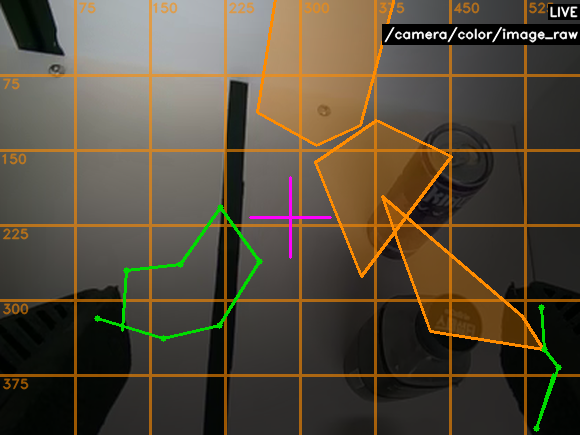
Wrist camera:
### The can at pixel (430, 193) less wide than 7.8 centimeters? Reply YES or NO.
YES

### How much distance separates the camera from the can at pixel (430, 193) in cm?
41.9 centimeters

